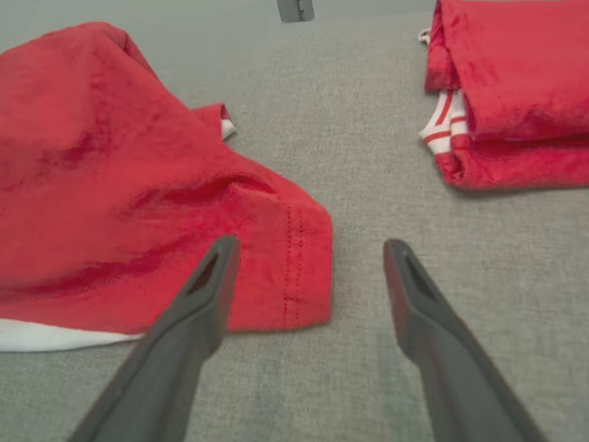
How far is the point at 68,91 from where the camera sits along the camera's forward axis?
18.3 cm

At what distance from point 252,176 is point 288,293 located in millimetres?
53

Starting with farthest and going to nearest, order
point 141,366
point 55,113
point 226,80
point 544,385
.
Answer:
point 226,80, point 55,113, point 544,385, point 141,366

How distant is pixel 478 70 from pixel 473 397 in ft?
0.628

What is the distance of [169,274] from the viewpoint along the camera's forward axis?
17.2 centimetres

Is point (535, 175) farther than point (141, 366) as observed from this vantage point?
Yes

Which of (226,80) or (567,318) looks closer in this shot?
(567,318)

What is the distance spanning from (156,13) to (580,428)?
877 millimetres

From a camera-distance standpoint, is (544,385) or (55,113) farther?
(55,113)

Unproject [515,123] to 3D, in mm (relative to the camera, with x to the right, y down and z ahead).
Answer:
(98, -43, 159)

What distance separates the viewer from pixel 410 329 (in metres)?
0.080

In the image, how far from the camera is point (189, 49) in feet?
1.251

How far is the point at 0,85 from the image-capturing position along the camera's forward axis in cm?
20.5

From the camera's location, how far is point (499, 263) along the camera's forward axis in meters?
0.151

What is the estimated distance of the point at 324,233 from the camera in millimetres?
152

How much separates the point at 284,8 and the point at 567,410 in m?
0.730

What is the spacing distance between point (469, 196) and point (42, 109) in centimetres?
21.1

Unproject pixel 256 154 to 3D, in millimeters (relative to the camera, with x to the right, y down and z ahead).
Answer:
(-23, -40, 228)

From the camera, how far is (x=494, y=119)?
0.522 ft

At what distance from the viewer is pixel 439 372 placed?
66 millimetres

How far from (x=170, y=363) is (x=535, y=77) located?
0.650 ft

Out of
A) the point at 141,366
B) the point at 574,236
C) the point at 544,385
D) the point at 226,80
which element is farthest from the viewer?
the point at 226,80

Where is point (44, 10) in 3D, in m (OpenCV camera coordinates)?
(-0.535, -0.451, 0.810)
